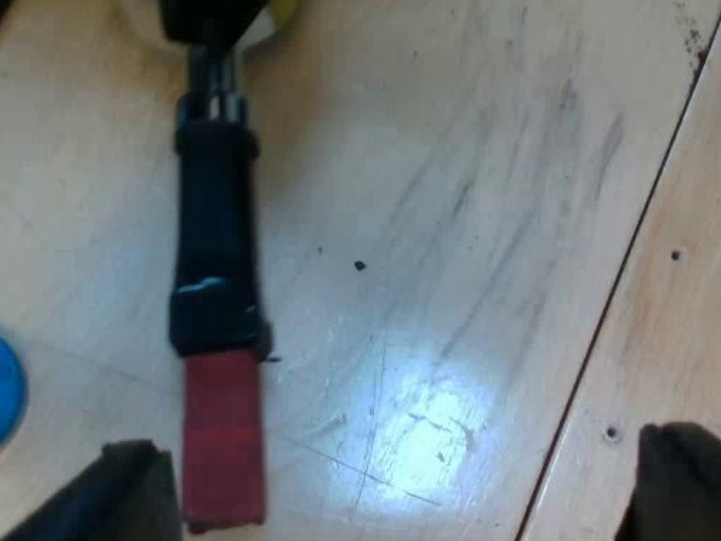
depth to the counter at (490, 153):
325 millimeters
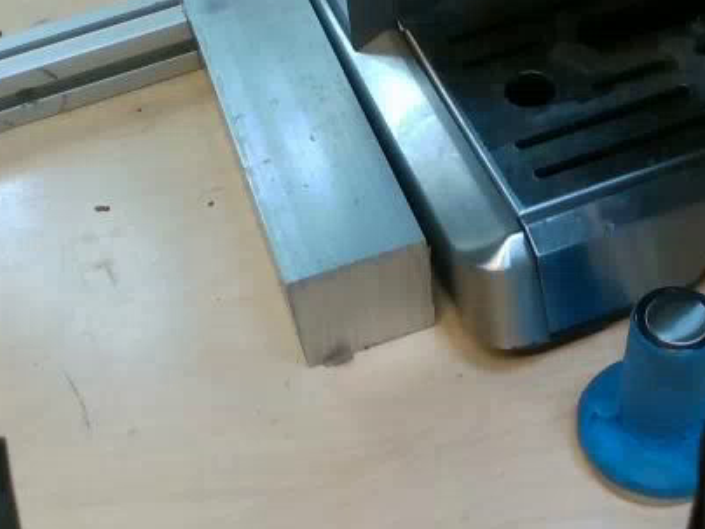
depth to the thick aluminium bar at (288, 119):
402 millimeters
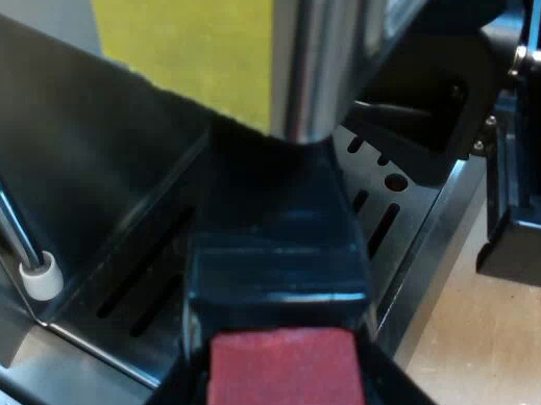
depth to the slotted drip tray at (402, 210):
293 millimeters
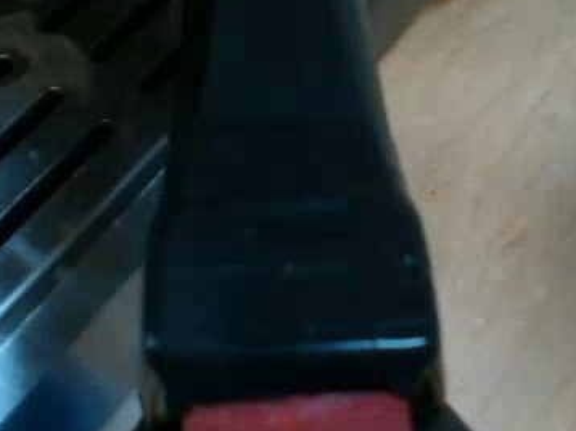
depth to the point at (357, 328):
84 millimeters
